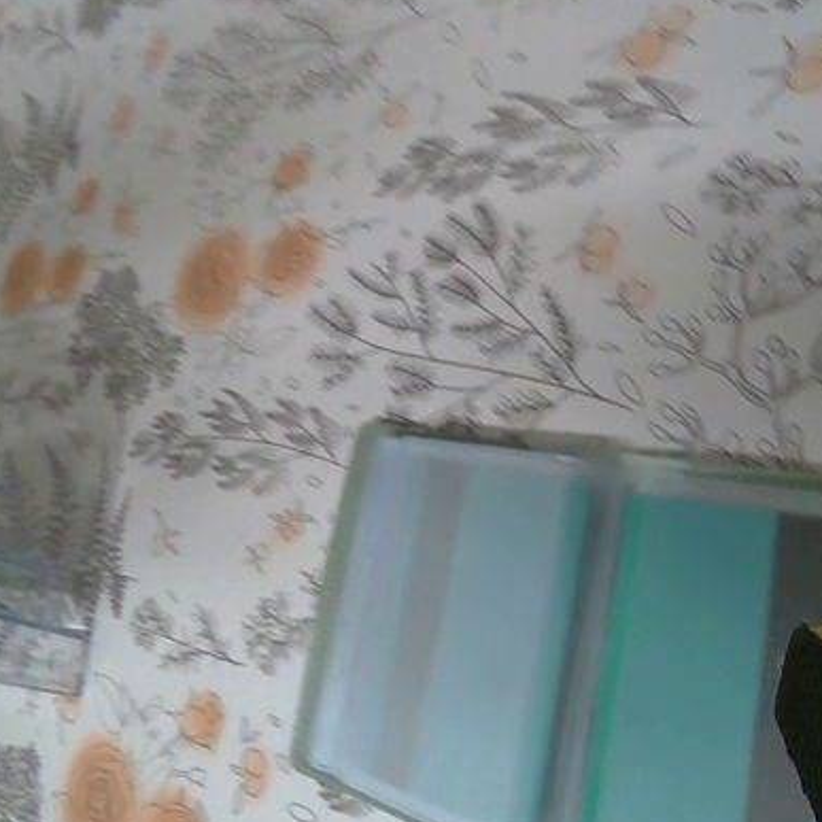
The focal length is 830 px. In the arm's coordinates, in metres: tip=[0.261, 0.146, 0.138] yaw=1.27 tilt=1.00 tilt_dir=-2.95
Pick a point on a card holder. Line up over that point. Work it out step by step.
Card holder: pixel (457, 636)
Where the gripper would land: (693, 680)
Gap right in the image ≈ -0.058 m
Gap up in the image ≈ 0.014 m
Image right, in the arm's axes = (cos(yaw), sin(yaw)) = (cos(1.27), sin(1.27)) = (0.296, 0.955)
Image up, in the arm's axes = (-sin(yaw), cos(yaw)) = (-0.955, 0.296)
Move = gap right · image right + gap up · image up = -0.058 · (0.296, 0.955) + 0.014 · (-0.955, 0.296) = (-0.031, -0.051) m
Goal = tip + move = (0.261, 0.146) + (-0.031, -0.051) = (0.230, 0.095) m
Distance to move = √((-0.031)² + (-0.051)²) = 0.060 m
Lined up before moving (within 0.02 m)? 0.060 ≥ 0.02, so no
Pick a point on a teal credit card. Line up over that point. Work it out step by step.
Teal credit card: pixel (680, 646)
Where the gripper would land: (693, 680)
Gap right in the image ≈ -0.002 m
Gap up in the image ≈ 0.008 m
Image right, in the arm's axes = (cos(yaw), sin(yaw)) = (cos(1.27), sin(1.27)) = (0.296, 0.955)
Image up, in the arm's axes = (-sin(yaw), cos(yaw)) = (-0.955, 0.296)
Move = gap right · image right + gap up · image up = -0.002 · (0.296, 0.955) + 0.008 · (-0.955, 0.296) = (-0.008, 0.000) m
Goal = tip + move = (0.261, 0.146) + (-0.008, 0.000) = (0.253, 0.146) m
Distance to move = √((-0.008)² + 0.000²) = 0.008 m
Lined up before moving (within 0.02 m)? 0.008 < 0.02, so yes
